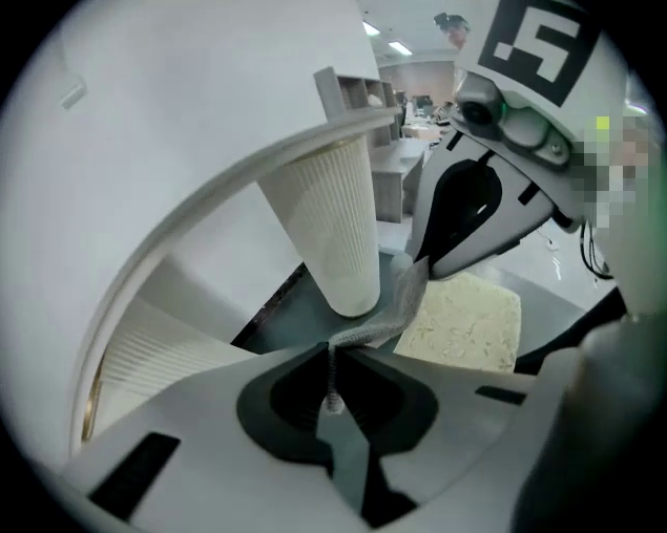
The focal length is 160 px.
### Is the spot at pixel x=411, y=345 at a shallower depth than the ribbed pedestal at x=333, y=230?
yep

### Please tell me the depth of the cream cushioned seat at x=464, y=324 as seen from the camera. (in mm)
That's 266 mm.

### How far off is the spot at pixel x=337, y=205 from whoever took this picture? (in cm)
I'd say 32.5 cm.

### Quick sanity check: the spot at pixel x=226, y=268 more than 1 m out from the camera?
nope

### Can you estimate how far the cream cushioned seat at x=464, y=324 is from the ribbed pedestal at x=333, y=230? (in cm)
Around 36.0 cm.

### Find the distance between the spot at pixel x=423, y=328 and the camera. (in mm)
I'd estimate 293 mm.

